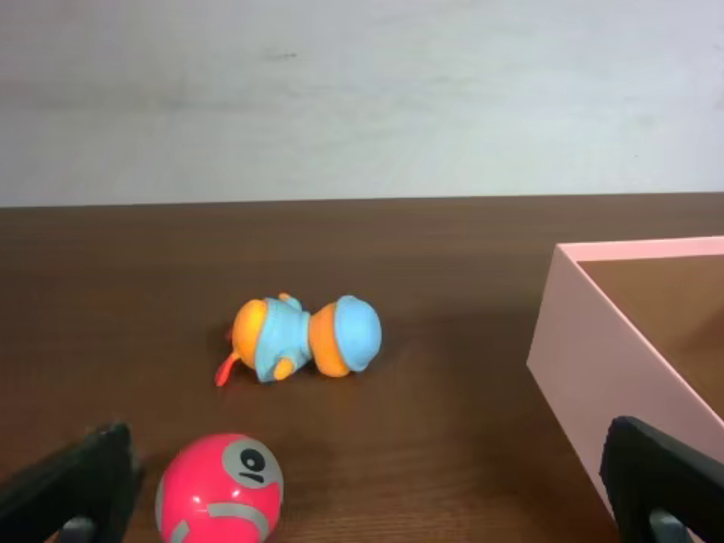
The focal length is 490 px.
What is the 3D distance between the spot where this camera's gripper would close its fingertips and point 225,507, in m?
0.15

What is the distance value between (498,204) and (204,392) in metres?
0.43

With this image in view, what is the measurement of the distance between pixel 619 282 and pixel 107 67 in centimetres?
54.5

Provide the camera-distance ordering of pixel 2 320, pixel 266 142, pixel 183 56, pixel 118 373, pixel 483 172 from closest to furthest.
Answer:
1. pixel 118 373
2. pixel 2 320
3. pixel 183 56
4. pixel 266 142
5. pixel 483 172

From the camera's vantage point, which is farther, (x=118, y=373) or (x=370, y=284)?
(x=370, y=284)

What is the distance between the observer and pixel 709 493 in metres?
0.07

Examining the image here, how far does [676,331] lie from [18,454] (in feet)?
1.46

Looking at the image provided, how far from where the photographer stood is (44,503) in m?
0.07

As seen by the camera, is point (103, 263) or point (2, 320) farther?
point (103, 263)

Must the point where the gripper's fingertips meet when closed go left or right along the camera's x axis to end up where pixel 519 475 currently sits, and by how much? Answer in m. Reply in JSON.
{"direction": "right", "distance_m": 0.091}

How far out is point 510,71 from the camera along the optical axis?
56.6 cm

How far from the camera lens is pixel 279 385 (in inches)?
13.63

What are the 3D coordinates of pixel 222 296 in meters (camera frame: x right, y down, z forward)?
(-0.124, 0.022, 0.441)

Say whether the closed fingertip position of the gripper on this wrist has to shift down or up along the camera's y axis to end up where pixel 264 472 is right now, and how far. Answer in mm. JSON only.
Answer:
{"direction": "down", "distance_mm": 60}

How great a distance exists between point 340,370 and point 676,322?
24.6 centimetres

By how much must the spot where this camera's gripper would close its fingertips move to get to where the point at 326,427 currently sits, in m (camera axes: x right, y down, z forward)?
(-0.024, 0.066, 0.219)

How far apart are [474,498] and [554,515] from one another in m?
0.04

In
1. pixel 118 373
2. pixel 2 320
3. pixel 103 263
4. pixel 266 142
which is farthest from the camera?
pixel 266 142

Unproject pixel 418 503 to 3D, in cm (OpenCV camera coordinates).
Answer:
(3.1, 12.8, 26.8)

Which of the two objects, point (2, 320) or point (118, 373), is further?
point (2, 320)

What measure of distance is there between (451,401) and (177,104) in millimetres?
449

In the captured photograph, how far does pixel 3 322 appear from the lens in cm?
40.7

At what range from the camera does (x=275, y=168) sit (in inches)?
23.83

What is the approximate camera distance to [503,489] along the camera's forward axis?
275mm

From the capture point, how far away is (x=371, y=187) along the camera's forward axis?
627 mm

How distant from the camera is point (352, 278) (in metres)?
0.47

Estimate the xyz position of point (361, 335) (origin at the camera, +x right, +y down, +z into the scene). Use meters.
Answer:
(0.000, 0.044, 0.334)
